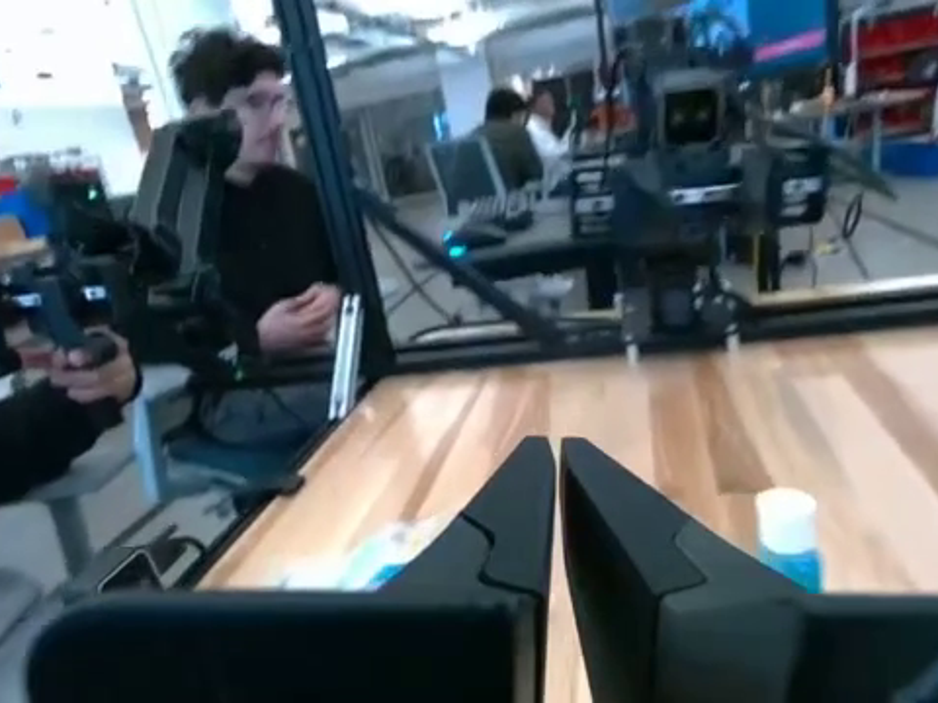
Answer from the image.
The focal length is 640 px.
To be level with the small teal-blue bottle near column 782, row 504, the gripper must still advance 5 inches.
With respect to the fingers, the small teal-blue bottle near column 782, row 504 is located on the right.
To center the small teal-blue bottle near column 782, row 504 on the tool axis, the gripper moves 4 inches to the right and 4 inches down.
